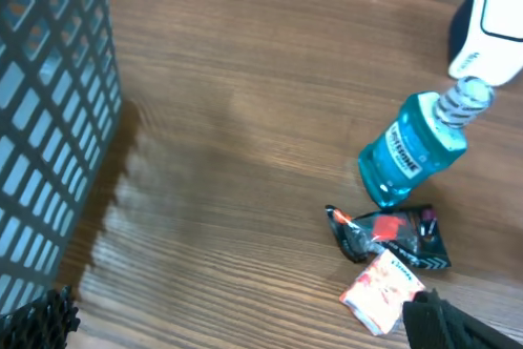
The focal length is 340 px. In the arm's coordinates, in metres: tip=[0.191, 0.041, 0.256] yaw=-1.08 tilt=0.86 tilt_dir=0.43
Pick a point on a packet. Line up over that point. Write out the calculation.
Packet: pixel (400, 230)
Going straight down, the gripper lands at: (219, 329)
Offset right in the image ≈ 0.198 m
Offset up in the image ≈ 0.102 m
Image right, in the arm's axes = (cos(yaw), sin(yaw)) = (cos(-1.08), sin(-1.08)) = (0.471, -0.882)
Image up, in the arm's axes = (-sin(yaw), cos(yaw)) = (0.882, 0.471)
Move = offset right * image right + offset up * image up = 0.198 * (0.471, -0.882) + 0.102 * (0.882, 0.471) = (0.183, -0.127) m
Goal = tip + move = (0.191, 0.041) + (0.183, -0.127) = (0.374, -0.086) m
Distance to move = sqrt(0.183^2 + (-0.127)^2) = 0.223 m
Already lined up (within 0.02 m)? 0.223 >= 0.02, so no
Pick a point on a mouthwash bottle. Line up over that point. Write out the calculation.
Mouthwash bottle: pixel (421, 143)
Going straight down, the gripper lands at: (219, 329)
Offset right in the image ≈ 0.181 m
Offset up in the image ≈ 0.157 m
Image right, in the arm's axes = (cos(yaw), sin(yaw)) = (cos(-1.08), sin(-1.08)) = (0.471, -0.882)
Image up, in the arm's axes = (-sin(yaw), cos(yaw)) = (0.882, 0.471)
Move = offset right * image right + offset up * image up = 0.181 * (0.471, -0.882) + 0.157 * (0.882, 0.471) = (0.224, -0.086) m
Goal = tip + move = (0.191, 0.041) + (0.224, -0.086) = (0.415, -0.045) m
Distance to move = sqrt(0.224^2 + (-0.086)^2) = 0.240 m
Already lined up (within 0.02 m)? 0.240 >= 0.02, so no
